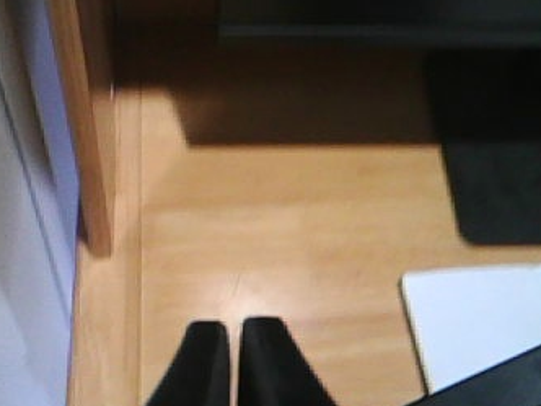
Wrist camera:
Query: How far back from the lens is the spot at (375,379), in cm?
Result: The spot at (375,379) sits about 52.7 centimetres away.
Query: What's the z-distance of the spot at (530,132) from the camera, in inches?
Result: Somewhere near 25.2 inches.
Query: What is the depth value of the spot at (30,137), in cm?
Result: It's 59.9 centimetres away.
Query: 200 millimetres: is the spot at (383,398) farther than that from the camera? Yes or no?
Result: yes
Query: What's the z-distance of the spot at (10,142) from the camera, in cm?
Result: It's 55.8 centimetres away.
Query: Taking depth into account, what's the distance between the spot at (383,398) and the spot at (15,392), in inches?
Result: Estimated: 14.5 inches.
